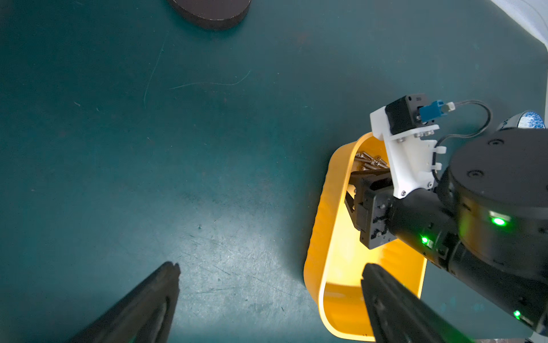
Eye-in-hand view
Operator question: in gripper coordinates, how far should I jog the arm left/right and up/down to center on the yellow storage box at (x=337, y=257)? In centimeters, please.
Right: 10 centimeters and down: 16 centimeters.
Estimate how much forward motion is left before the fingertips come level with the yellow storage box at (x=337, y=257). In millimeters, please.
Approx. 142 millimeters.
